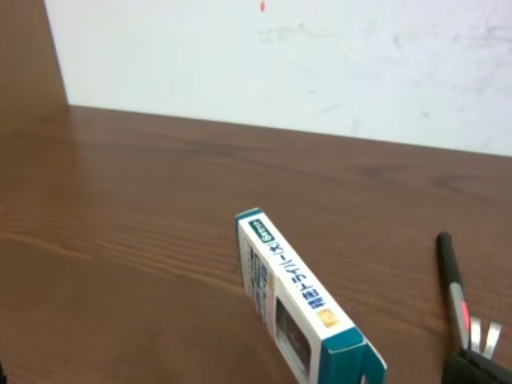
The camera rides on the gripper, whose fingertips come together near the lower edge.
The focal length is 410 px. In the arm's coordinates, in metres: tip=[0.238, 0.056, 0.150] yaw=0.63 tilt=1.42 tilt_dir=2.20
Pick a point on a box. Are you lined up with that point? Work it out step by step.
Box: pixel (335, 363)
Where the gripper would land if lowered straight down: below the image
Gap right in the image ~ 0.050 m
Gap up in the image ~ 0.072 m
Image right, in the arm's axes = (cos(yaw), sin(yaw)) = (cos(0.63), sin(0.63)) = (0.808, 0.589)
Image up, in the arm's axes = (-sin(yaw), cos(yaw)) = (-0.589, 0.808)
Move = gap right * image right + gap up * image up = 0.050 * (0.808, 0.589) + 0.072 * (-0.589, 0.808) = (-0.002, 0.088) m
Target = tip + move = (0.238, 0.056) + (-0.002, 0.088) = (0.236, 0.144) m
Length of the move = sqrt((-0.002)**2 + 0.088**2) = 0.088 m
Lined up (within 0.02 m)? 0.088 >= 0.02, so no
